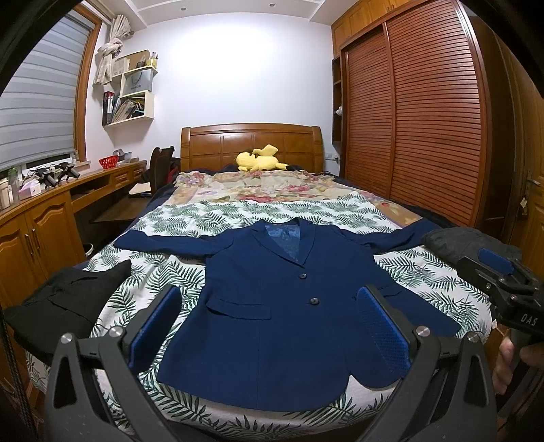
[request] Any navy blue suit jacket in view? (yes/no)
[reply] yes
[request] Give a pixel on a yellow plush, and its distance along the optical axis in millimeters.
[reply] 260,162, 1836 millimetres
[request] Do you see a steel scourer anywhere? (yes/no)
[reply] no
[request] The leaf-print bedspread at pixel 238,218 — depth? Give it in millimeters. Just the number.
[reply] 909
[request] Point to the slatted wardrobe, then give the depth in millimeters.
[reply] 425,119, 797 millimetres
